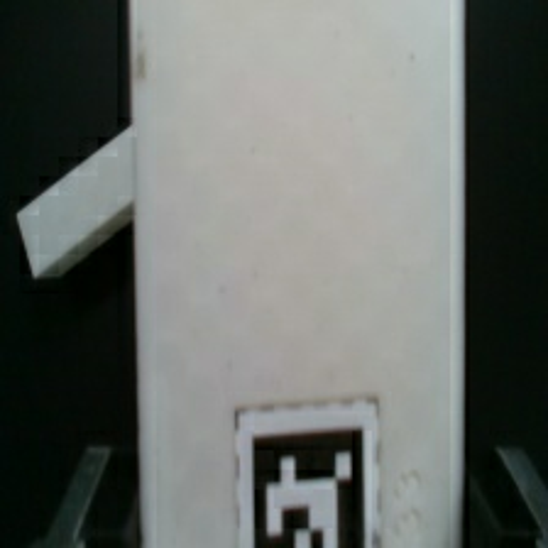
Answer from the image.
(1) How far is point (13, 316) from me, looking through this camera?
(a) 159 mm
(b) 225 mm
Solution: b
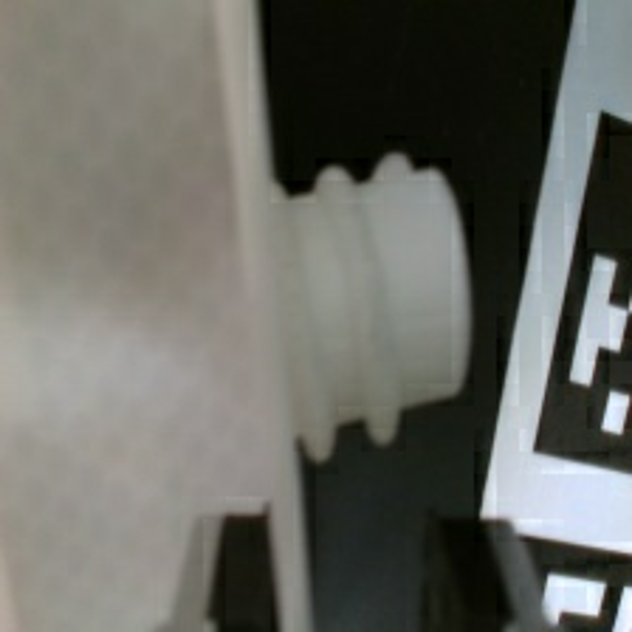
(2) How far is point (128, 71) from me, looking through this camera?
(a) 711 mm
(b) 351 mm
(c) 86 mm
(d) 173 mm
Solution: c
